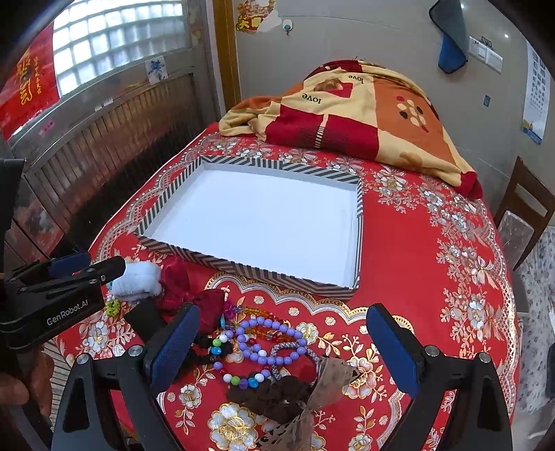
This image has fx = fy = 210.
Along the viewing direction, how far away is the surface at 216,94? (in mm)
about 685 mm
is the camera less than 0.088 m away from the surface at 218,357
no
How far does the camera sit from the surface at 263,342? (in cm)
about 23 cm
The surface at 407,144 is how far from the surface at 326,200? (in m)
about 0.29 m
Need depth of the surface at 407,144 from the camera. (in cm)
about 42 cm
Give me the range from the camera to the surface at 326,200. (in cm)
about 36 cm
